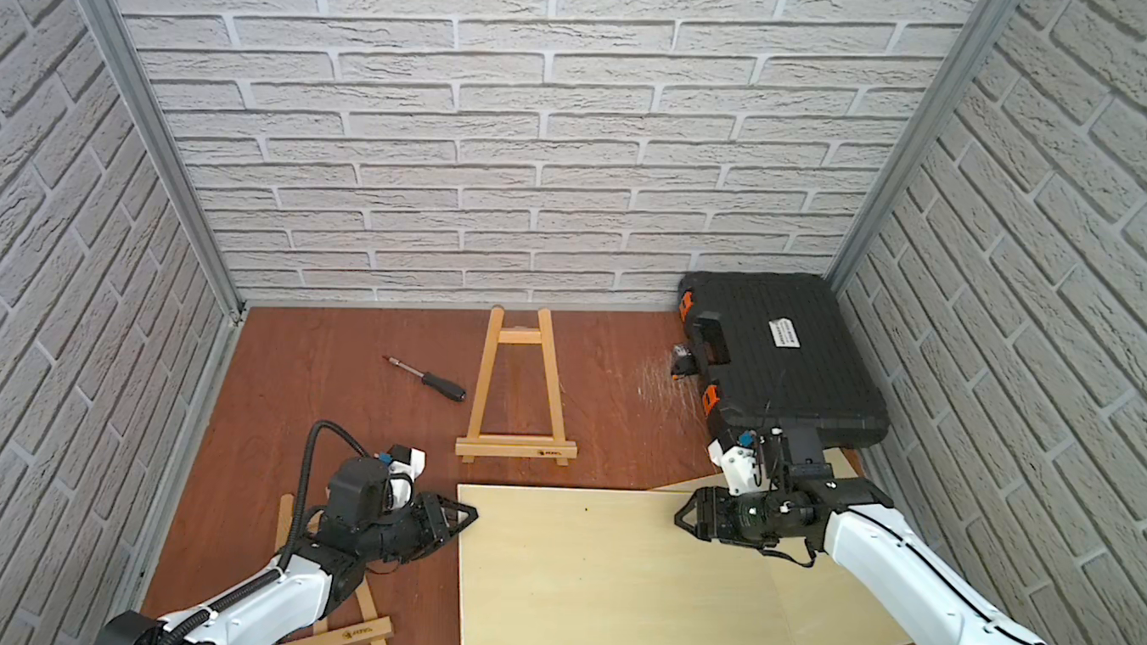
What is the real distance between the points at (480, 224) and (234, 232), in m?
0.456
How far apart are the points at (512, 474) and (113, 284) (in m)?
0.656
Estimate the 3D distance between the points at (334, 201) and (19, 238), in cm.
49.4
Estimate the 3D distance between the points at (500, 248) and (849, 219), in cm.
63.7
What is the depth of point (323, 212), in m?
1.105
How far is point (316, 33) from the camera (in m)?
0.870
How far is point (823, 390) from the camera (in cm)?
101.8
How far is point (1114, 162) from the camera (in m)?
0.670
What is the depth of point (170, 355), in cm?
104.9
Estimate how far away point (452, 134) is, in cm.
99.1
